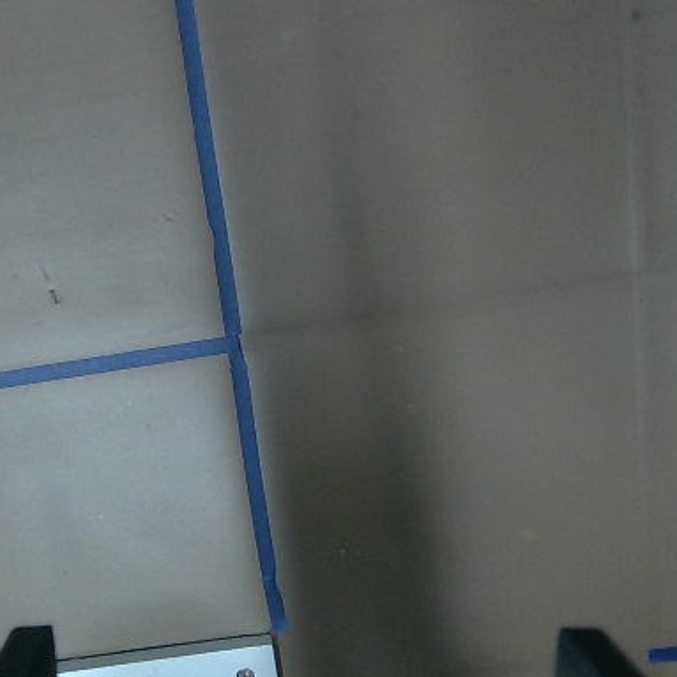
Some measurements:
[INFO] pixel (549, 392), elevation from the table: 0.0 cm
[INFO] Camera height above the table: 48.1 cm
